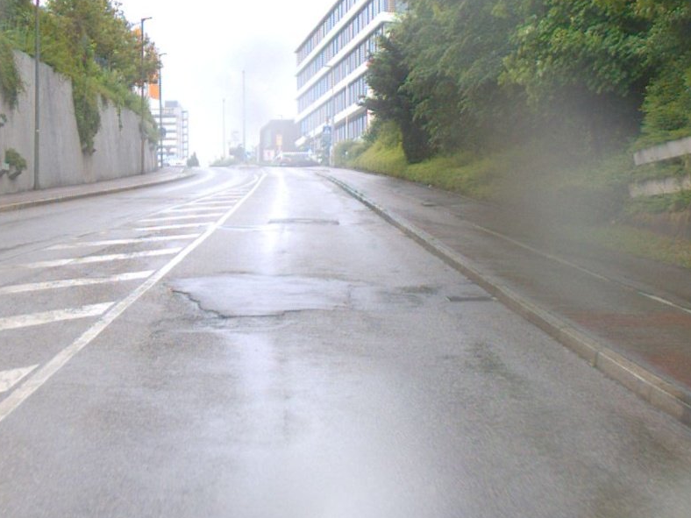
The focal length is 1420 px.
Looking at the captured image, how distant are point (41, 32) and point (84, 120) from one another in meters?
6.97

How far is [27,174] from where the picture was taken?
4657 centimetres

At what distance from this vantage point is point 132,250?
2097 centimetres

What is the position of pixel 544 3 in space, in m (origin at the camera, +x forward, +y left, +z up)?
(33.25, -4.68, 5.71)

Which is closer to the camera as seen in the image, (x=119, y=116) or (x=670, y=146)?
(x=670, y=146)

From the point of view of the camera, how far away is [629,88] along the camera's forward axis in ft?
96.3

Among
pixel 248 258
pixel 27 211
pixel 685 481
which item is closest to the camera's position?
pixel 685 481

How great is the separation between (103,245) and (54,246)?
29.0 inches

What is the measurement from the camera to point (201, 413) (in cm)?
837

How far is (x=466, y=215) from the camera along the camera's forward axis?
2961 cm

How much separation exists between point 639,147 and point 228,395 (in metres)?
19.8

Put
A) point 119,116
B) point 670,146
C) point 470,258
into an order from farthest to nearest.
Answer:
point 119,116 > point 670,146 > point 470,258

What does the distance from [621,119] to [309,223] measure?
29.2 feet

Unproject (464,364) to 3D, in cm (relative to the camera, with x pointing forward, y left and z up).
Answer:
(1071, -88, -74)

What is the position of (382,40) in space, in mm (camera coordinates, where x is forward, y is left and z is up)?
(65432, -1726, 9653)

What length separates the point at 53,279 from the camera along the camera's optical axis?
16.2m

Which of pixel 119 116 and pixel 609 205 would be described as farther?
pixel 119 116

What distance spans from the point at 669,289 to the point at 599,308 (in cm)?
191

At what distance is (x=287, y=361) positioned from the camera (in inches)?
414

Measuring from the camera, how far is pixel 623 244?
21.8 m

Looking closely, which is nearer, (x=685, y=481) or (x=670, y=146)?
(x=685, y=481)

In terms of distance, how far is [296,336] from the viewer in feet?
38.9

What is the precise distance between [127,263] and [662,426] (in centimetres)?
1127
